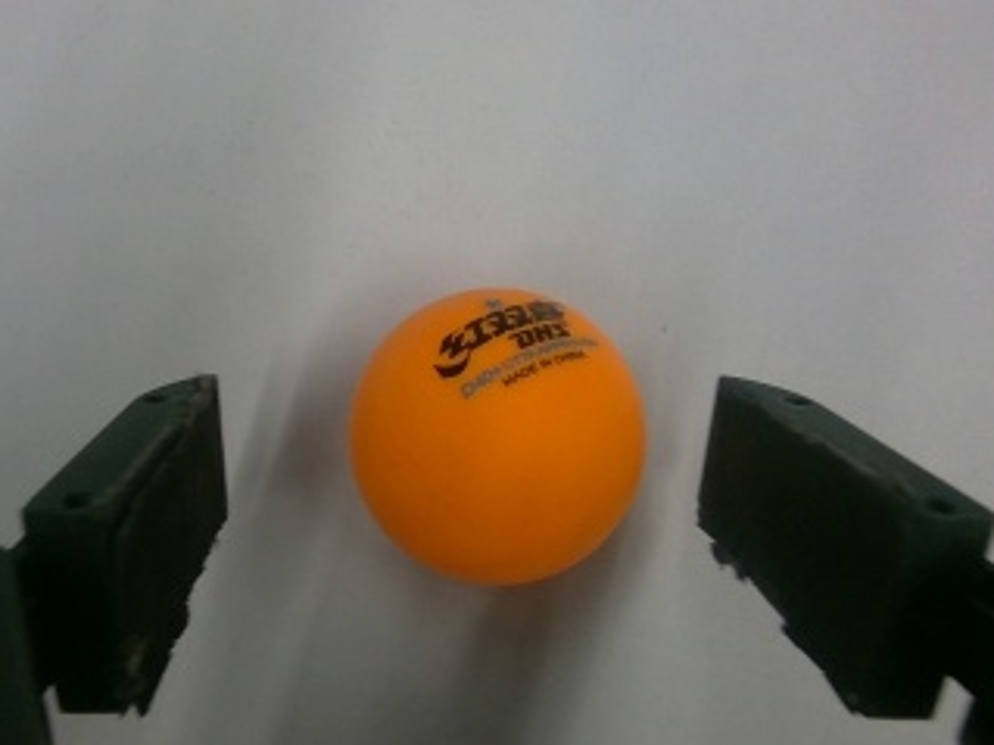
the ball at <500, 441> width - 4.0 cm
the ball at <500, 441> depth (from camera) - 8.1 cm
